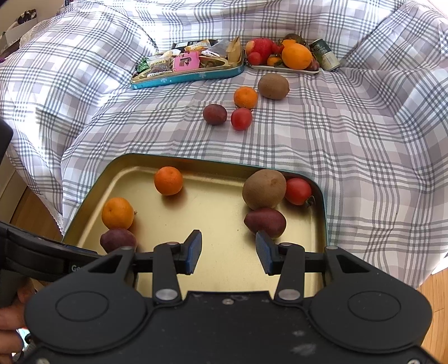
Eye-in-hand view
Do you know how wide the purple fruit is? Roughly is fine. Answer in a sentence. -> From the image, the width of the purple fruit is estimated at 40 millimetres.
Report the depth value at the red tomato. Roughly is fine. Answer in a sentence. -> The red tomato appears at a camera distance of 248 millimetres.
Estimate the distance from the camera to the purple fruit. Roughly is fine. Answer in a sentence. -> Relative to the camera, the purple fruit sits at a depth of 319 millimetres.
